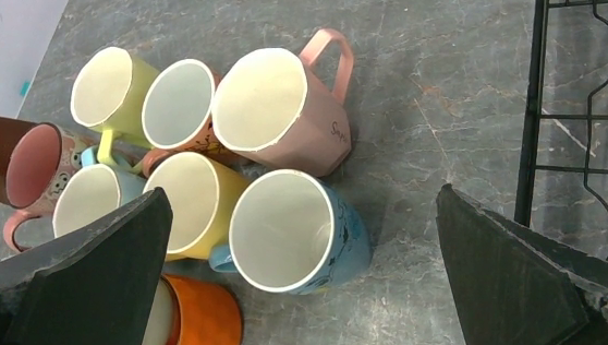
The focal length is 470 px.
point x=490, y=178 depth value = 35.9cm
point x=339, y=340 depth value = 38.4cm
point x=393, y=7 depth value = 44.1cm
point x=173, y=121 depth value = 41.1cm
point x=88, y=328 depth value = 9.6cm
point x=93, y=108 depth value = 44.5cm
